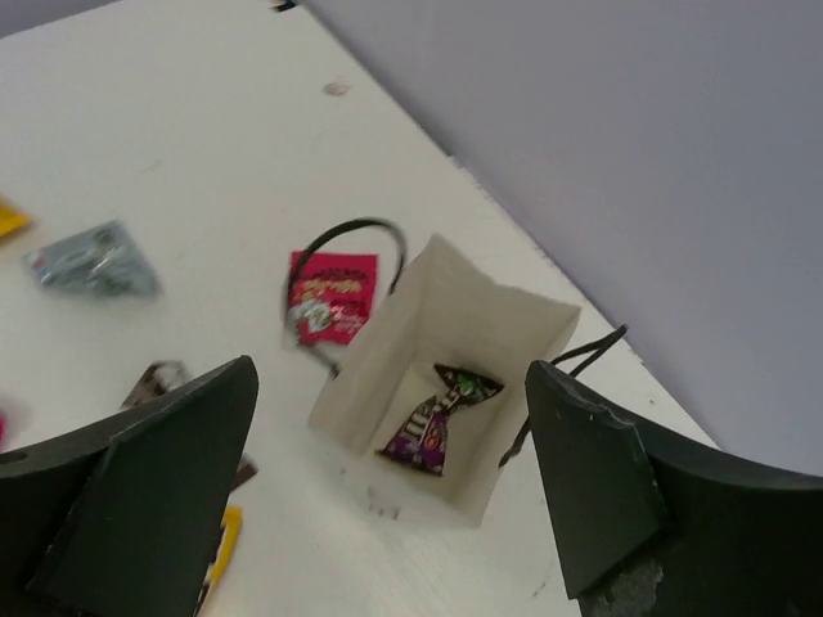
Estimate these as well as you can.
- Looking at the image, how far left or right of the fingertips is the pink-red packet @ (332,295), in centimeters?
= 7.3 to the left
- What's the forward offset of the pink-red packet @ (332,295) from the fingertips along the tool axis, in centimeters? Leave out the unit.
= 24.6
